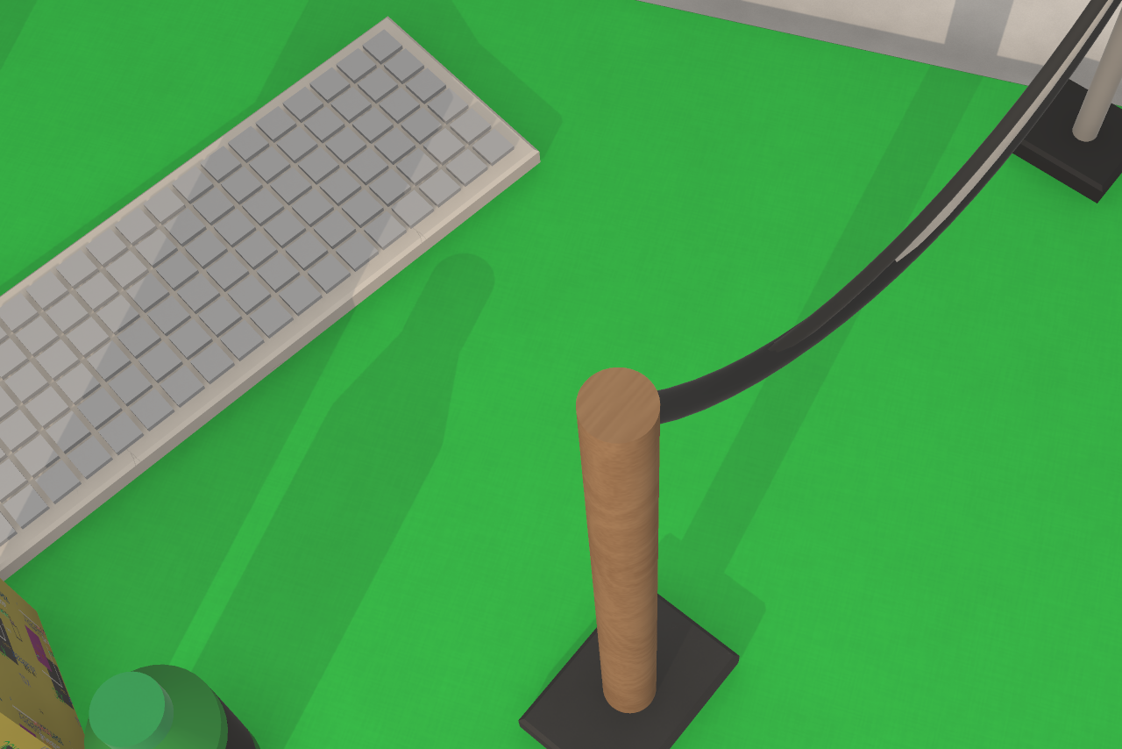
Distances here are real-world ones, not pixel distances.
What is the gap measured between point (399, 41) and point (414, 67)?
2.3cm

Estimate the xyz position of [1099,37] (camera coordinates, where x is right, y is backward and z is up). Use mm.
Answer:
(292, -858, 183)

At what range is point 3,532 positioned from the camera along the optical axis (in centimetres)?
76.6

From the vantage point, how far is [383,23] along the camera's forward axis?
0.90m

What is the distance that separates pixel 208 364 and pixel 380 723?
20.4 cm

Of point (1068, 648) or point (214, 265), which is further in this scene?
point (214, 265)

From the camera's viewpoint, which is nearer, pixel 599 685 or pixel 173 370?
pixel 599 685

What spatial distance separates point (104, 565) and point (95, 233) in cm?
18.4

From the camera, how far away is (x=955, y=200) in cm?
66.2

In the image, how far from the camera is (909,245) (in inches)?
24.98

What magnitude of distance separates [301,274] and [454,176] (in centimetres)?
9.8

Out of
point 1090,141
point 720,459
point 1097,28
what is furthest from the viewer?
point 1090,141

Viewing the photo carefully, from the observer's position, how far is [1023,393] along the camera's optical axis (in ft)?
2.60

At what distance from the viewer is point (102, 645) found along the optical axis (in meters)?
0.76

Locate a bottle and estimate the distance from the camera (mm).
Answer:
[162, 713], 618 mm

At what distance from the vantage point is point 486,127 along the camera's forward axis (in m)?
0.86

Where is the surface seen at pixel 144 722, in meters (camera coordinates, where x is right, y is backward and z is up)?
(-0.163, -0.617, -0.136)

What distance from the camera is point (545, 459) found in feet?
2.58
